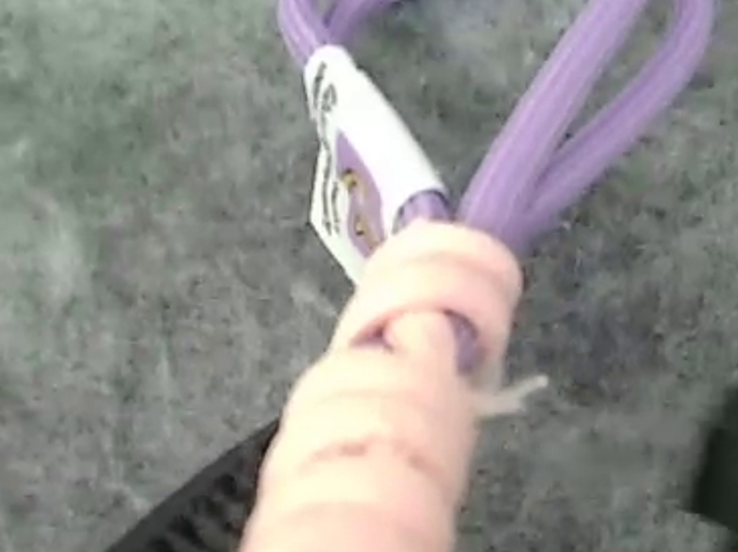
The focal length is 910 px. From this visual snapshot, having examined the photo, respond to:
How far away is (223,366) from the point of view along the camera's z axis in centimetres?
14.0

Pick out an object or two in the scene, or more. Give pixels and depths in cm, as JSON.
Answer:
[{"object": "small white tag", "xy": [366, 156], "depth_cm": 11.0}]

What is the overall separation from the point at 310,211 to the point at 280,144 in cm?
1.1

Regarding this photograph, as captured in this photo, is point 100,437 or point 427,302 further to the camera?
point 100,437

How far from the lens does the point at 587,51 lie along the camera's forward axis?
0.11 m

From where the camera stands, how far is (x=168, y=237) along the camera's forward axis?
14.2 centimetres

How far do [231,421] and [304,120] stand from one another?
4.7cm

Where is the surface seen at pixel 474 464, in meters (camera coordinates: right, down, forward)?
(0.016, 0.028, 0.136)

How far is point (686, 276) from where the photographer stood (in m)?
0.14

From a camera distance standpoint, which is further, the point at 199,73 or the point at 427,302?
the point at 199,73

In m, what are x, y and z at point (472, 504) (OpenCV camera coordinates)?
(0.015, 0.034, 0.136)

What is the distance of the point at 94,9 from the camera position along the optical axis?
146 mm

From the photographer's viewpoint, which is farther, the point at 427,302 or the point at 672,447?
the point at 672,447

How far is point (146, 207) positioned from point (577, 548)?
83mm

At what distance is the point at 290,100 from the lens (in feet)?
0.47

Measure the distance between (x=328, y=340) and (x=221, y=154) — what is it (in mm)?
33

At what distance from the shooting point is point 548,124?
0.11 metres

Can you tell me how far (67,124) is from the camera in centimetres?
14.5
